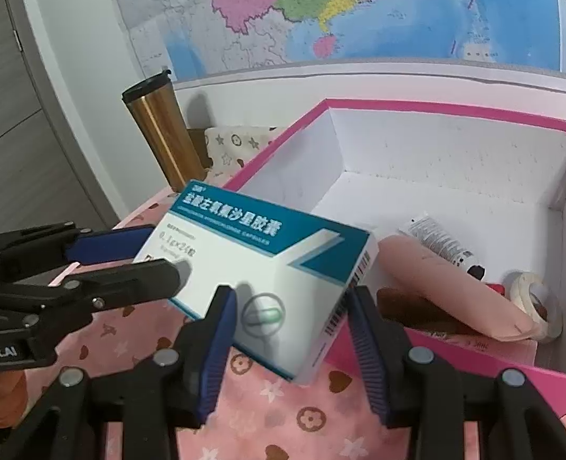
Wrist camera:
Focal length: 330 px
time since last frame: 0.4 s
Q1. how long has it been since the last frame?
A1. it's been 0.4 s since the last frame.

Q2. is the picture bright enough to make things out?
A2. yes, the scene is evenly lit and the main objects are easy to see.

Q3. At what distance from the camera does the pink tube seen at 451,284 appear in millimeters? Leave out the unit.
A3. 196

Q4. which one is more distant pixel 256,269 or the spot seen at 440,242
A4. spot seen at 440,242

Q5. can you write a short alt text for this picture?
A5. a black gripper holds a teal and white medicine box beside a pink-edged white bin on a patterned pink tablecloth.

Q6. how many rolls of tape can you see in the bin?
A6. just one

